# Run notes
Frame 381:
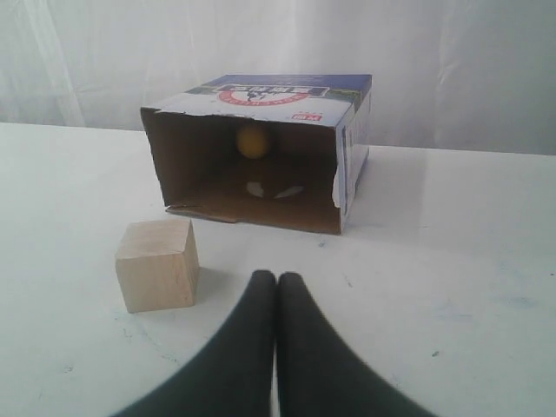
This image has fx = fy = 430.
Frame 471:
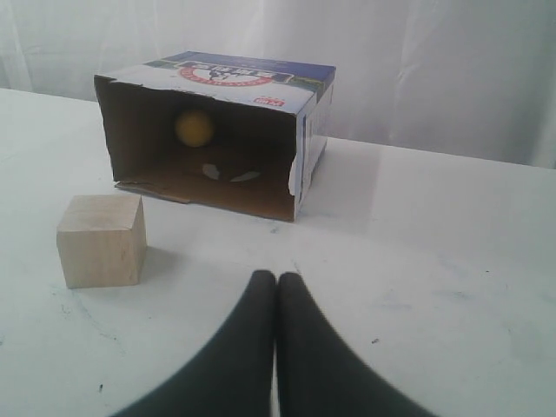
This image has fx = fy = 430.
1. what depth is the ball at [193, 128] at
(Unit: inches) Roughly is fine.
approx. 24in
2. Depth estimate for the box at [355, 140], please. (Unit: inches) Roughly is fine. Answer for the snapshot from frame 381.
approx. 20in
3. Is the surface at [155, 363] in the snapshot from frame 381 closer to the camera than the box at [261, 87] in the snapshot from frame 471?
yep
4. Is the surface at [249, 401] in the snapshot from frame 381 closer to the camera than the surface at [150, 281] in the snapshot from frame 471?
yep
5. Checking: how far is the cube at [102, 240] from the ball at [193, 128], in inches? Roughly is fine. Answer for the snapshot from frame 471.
approx. 11in
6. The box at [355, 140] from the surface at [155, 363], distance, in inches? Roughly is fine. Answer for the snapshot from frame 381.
approx. 12in
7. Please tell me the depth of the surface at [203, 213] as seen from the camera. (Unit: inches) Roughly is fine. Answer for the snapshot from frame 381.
approx. 21in
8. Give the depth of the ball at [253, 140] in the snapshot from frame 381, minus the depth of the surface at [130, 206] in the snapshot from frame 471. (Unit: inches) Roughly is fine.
10in
